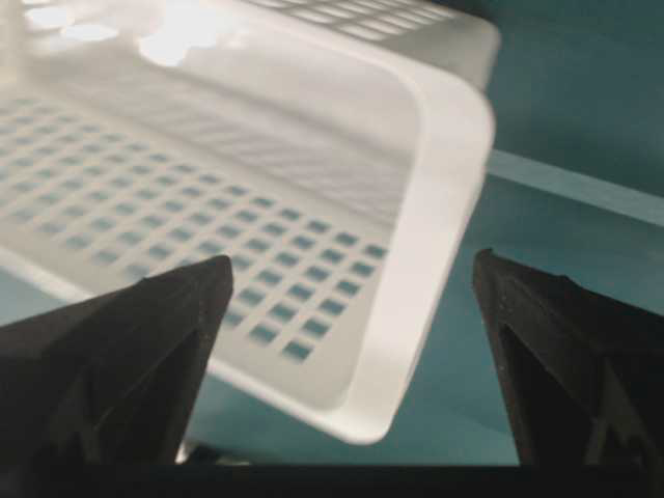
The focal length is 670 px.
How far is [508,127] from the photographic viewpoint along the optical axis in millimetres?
276

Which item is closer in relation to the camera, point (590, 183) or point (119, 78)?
point (590, 183)

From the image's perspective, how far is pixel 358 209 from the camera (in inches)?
12.20

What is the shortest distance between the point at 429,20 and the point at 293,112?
0.094 m

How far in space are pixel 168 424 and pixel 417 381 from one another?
237 millimetres

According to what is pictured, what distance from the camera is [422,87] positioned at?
157 mm

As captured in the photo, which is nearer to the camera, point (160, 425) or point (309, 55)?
point (160, 425)

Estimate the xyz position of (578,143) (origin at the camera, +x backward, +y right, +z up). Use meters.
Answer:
(-0.267, 0.099, 0.046)

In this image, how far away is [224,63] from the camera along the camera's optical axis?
12.16 inches

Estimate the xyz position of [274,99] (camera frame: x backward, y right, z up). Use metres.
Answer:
(-0.305, -0.024, 0.072)

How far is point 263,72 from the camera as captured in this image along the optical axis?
30.2 centimetres

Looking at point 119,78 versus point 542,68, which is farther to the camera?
point 119,78

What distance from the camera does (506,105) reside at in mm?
272

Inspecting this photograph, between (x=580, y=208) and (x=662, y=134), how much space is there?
1.66 inches

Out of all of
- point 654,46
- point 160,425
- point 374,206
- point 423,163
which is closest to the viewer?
point 160,425

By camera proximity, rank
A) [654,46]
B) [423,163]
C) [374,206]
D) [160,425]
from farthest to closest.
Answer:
[374,206] → [654,46] → [423,163] → [160,425]

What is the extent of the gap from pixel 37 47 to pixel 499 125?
0.777ft

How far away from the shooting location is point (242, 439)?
0.439 m

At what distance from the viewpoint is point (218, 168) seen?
32.7 cm

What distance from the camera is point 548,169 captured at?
276 millimetres

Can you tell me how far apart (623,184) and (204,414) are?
0.296 m

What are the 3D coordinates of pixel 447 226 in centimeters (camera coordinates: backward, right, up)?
(-17.1, 3.0, 0.8)

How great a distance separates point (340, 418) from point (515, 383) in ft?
0.307
